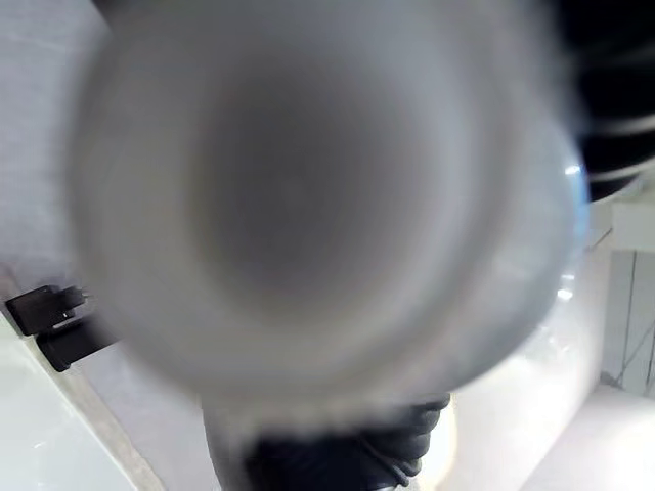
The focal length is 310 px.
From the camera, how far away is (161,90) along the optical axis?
11.5 centimetres

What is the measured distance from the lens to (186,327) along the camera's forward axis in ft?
0.453

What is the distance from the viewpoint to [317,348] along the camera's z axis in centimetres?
15.1

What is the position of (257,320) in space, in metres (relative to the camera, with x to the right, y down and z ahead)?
(-0.036, 0.031, 0.143)

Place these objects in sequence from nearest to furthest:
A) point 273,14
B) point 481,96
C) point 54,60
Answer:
point 273,14
point 481,96
point 54,60

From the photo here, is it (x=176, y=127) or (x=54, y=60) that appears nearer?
(x=176, y=127)

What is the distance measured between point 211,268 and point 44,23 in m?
0.420

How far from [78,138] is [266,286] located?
10.1cm

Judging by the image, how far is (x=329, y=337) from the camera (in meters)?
0.152

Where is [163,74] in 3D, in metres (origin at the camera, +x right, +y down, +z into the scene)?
(-0.064, -0.067, 0.114)

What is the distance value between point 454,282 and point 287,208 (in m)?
0.105

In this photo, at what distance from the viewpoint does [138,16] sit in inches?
4.35

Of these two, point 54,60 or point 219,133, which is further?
point 54,60

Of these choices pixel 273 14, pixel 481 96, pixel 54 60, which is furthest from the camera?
pixel 54 60

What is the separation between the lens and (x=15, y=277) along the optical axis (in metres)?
0.346

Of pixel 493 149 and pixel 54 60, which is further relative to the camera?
pixel 54 60

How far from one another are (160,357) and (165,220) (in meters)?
0.065

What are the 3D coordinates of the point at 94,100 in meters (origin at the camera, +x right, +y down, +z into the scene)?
(-0.096, -0.061, 0.122)

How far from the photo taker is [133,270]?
13.3 cm

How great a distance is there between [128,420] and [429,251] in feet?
1.597

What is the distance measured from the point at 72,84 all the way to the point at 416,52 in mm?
414

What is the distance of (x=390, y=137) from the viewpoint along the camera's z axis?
13.9 centimetres

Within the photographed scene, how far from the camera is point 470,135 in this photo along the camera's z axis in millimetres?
158
